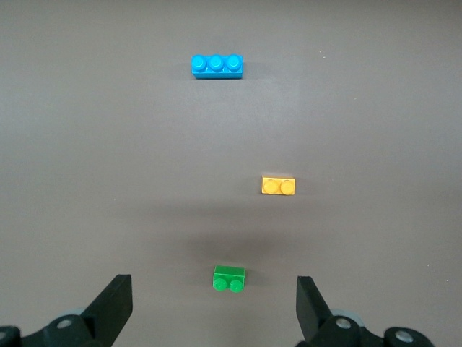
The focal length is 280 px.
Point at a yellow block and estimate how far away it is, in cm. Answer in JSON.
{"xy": [283, 186], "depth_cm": 53.0}
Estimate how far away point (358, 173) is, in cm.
56.7
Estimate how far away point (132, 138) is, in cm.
57.1
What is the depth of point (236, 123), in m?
0.562
